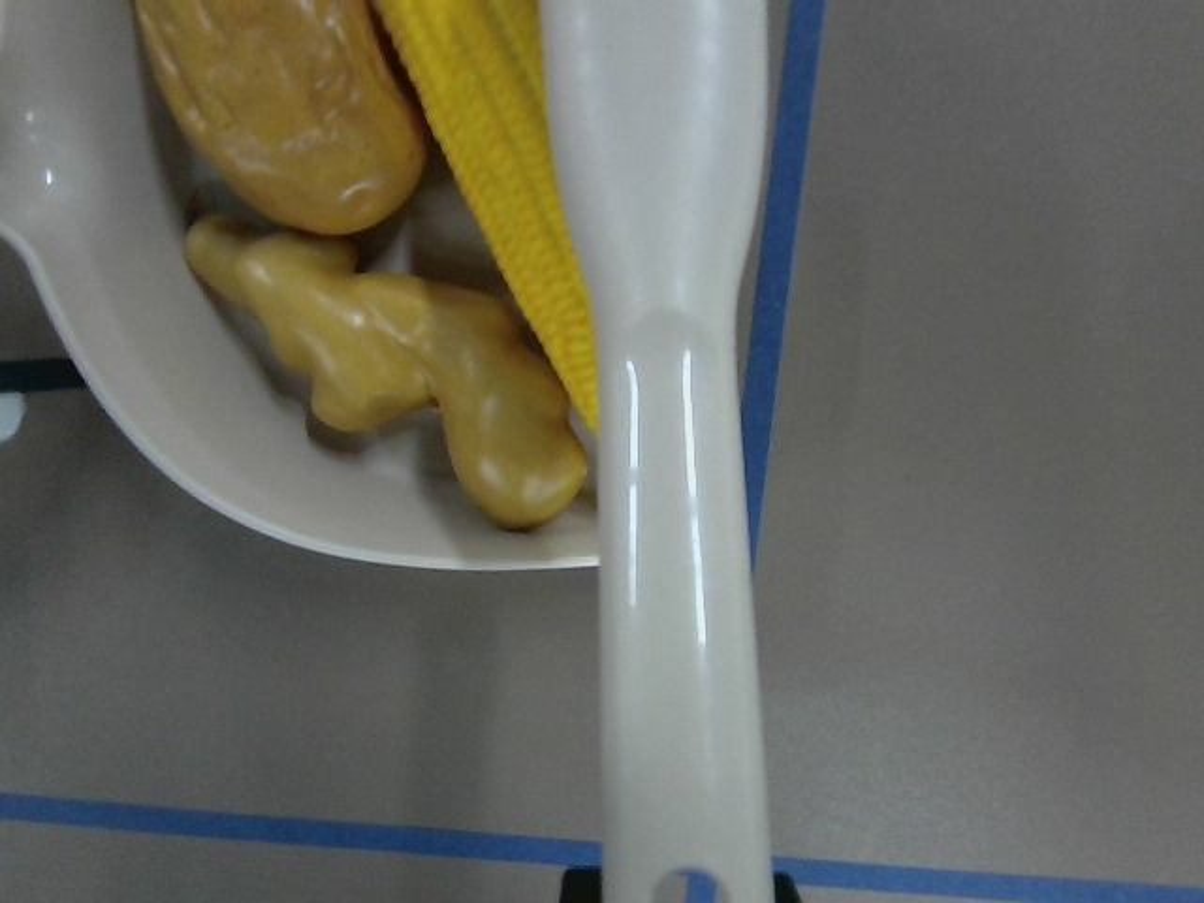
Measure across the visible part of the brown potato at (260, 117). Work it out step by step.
True span ≈ 6.2 cm
Endpoints: (175, 117), (420, 117)
Apparent span = 420 - 175 = 245 px
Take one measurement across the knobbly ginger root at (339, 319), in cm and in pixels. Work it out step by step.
True span ≈ 13.2 cm
Endpoints: (189, 233), (585, 461)
Apparent span = √((585 - 189)² + (461 - 233)²) = 457 px
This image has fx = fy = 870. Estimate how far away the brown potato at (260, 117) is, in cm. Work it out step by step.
Distance = focal length · true span / apparent span = 870 · 6.2 / 245 = 22.0 cm
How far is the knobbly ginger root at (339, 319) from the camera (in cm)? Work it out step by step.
Distance = focal length · true span / apparent span = 870 · 13.2 / 457 = 25.1 cm
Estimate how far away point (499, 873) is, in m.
0.305
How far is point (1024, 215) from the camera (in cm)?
26.2
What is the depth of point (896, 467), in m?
0.276
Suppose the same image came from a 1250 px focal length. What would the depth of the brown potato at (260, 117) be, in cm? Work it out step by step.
Distance = focal length · true span / apparent span = 1250 · 6.2 / 245 = 31.6 cm
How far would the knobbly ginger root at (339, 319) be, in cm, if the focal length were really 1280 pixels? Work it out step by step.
Distance = focal length · true span / apparent span = 1280 · 13.2 / 457 = 37.0 cm
